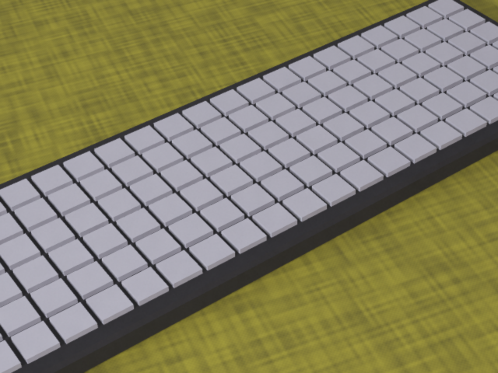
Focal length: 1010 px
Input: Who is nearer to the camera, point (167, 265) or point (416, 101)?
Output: Point (167, 265).
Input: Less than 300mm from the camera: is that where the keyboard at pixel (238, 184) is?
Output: No.
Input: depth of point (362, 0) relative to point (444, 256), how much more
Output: 186mm.
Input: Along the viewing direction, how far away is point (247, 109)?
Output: 575mm.
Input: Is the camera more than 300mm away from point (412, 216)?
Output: Yes.
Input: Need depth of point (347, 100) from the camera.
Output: 579mm.
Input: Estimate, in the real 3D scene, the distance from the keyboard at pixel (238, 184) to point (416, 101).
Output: 125mm.
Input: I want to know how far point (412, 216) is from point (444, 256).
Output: 32mm.
